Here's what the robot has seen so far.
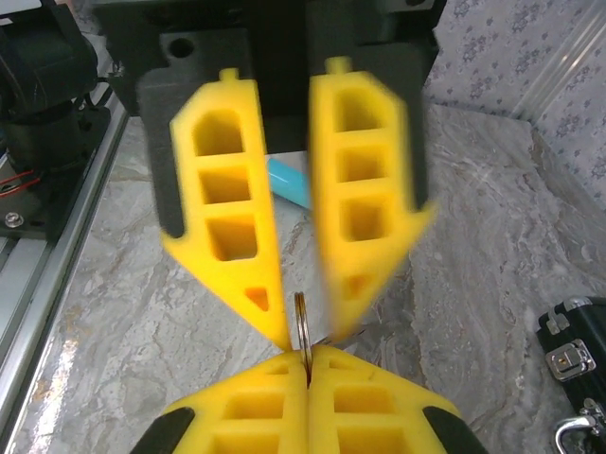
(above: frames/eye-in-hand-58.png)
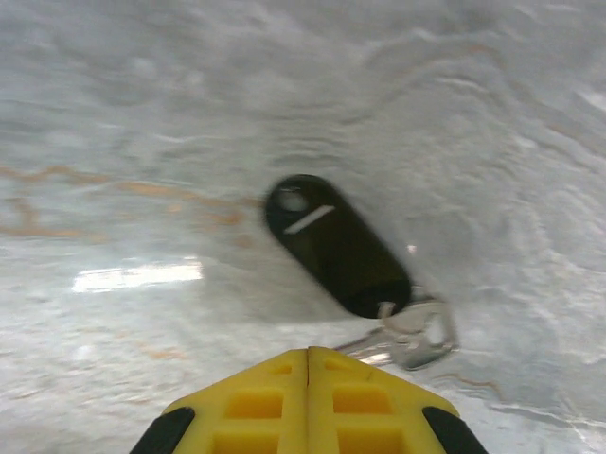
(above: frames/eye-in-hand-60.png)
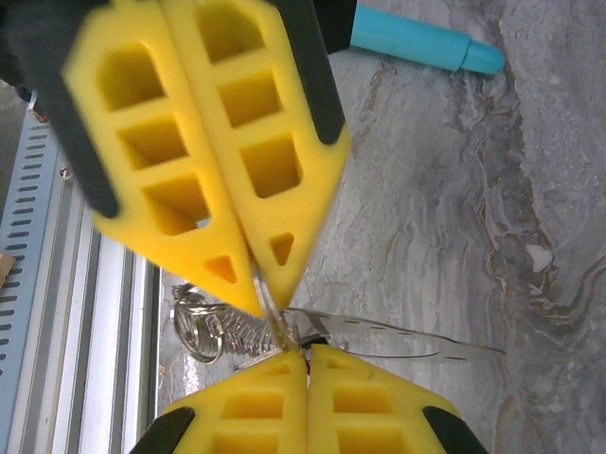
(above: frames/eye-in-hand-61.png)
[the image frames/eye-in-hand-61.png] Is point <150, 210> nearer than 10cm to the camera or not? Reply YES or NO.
YES.
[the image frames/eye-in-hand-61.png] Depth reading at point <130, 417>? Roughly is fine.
25cm.
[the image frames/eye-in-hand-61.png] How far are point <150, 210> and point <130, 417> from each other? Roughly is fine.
24cm.
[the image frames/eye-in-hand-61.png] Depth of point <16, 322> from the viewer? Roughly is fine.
28cm.
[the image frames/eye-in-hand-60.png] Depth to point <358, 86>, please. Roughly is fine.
8cm.
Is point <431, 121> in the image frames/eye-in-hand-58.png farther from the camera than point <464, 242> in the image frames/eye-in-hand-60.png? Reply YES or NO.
YES.
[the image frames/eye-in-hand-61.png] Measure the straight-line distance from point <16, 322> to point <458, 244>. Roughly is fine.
34cm.
